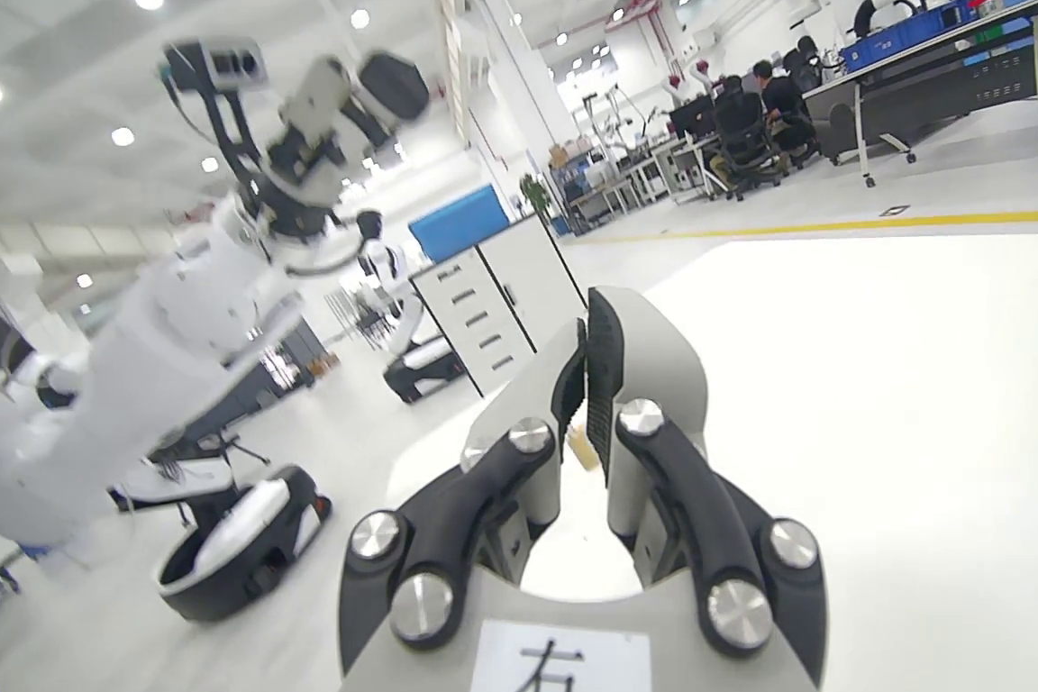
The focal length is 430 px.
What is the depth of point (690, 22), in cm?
660.9
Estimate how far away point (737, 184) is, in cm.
478.1
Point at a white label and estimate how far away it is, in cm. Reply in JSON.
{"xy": [541, 679], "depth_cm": 6.0}
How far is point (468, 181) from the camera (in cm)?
683.9
